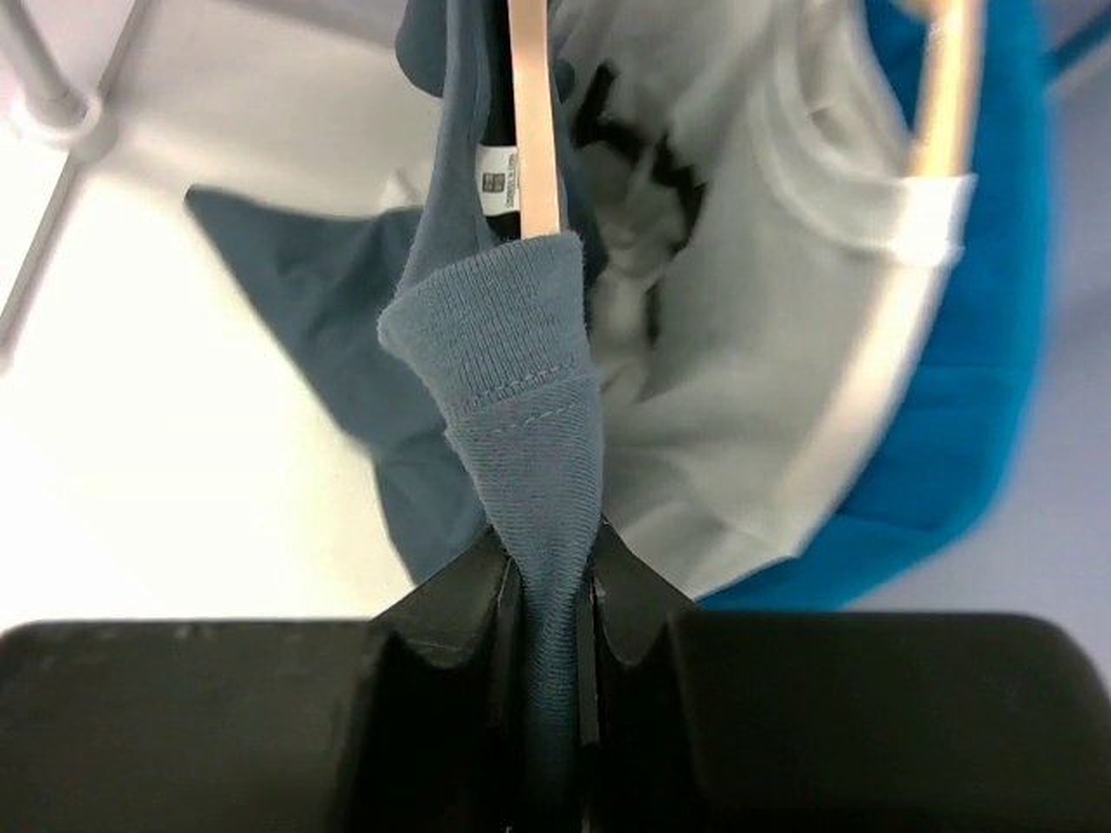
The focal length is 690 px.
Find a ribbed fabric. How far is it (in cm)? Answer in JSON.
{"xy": [492, 330], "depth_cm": 10.3}
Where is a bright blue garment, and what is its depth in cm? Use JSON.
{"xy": [934, 472], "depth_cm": 22.9}
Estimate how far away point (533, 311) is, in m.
0.103
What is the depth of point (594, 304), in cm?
49.5
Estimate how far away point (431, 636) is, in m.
0.074
